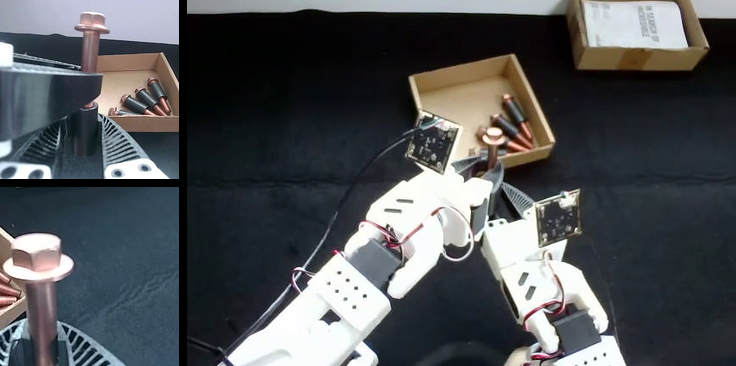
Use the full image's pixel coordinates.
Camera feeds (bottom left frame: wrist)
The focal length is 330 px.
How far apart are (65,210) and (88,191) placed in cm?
6.3

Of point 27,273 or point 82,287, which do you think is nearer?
point 27,273

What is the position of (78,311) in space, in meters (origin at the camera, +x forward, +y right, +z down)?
(0.326, -0.010, 0.035)

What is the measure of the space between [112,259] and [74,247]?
0.05 metres

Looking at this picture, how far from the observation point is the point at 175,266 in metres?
0.43

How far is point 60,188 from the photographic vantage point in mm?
442

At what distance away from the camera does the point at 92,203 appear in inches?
17.63

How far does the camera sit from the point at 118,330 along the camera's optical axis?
0.33m

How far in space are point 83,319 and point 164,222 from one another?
231 mm

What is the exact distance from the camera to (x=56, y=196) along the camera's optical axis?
1.402ft

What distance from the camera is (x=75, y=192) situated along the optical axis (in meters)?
0.45

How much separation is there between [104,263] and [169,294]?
0.279 ft

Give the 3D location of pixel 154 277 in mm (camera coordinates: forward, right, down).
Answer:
(402, 78, 1)

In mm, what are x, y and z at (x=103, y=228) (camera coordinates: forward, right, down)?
(424, 18, -61)

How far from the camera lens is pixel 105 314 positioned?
13.27 inches

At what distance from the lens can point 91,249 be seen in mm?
391

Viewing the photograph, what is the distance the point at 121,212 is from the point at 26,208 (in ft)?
0.45

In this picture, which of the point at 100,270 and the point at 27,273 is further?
the point at 100,270

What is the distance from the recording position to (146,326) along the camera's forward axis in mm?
347
